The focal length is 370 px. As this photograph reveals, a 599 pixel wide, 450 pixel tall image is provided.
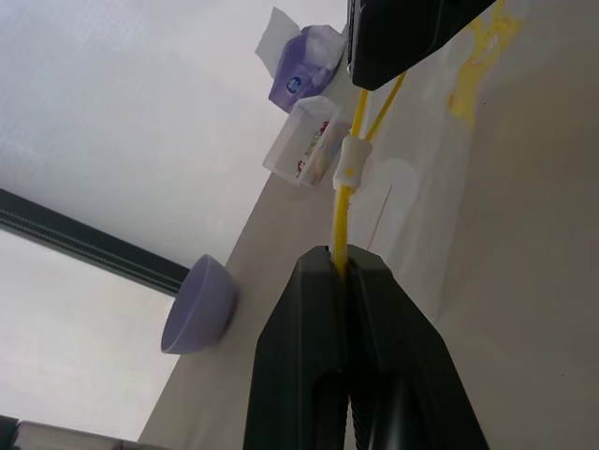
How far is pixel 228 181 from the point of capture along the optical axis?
0.857 meters

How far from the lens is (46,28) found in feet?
2.247

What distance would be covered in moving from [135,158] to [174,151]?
0.273ft

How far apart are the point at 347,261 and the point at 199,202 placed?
802 millimetres

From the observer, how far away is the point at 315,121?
0.500 meters

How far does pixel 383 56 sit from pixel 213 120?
2.541 ft

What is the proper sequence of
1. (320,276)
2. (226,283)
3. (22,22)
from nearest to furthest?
(320,276) < (226,283) < (22,22)

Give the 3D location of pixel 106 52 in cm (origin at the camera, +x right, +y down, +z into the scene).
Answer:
(-37.8, -34.7, 72.1)

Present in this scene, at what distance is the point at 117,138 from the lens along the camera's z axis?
770mm

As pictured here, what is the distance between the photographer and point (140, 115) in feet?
2.528

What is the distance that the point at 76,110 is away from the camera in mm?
735

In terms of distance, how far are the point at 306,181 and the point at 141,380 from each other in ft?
2.249

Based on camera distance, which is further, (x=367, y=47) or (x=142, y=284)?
(x=142, y=284)

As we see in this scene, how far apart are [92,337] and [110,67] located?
57.1cm

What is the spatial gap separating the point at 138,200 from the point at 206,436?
57.1 cm

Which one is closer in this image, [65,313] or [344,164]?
[344,164]

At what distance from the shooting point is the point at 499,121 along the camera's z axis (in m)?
0.217

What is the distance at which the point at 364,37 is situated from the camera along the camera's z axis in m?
0.092

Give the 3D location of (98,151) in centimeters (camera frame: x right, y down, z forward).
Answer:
(-41.7, -15.9, 76.7)

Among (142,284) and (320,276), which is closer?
(320,276)

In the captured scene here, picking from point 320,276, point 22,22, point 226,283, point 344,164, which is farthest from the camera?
point 22,22

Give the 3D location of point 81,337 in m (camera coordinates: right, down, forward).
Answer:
(-0.472, 0.241, 0.800)

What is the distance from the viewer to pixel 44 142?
2.417 feet
